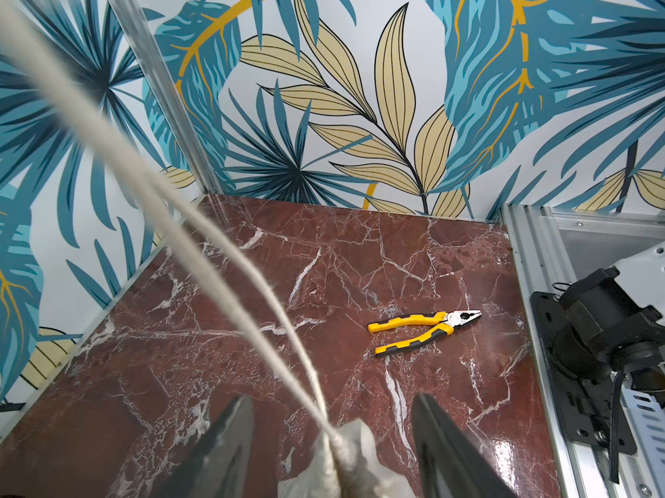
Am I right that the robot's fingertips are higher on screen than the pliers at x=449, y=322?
no
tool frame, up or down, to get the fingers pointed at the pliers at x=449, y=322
down
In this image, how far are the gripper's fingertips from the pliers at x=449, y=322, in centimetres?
38.5 cm
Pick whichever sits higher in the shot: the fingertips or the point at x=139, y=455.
the fingertips
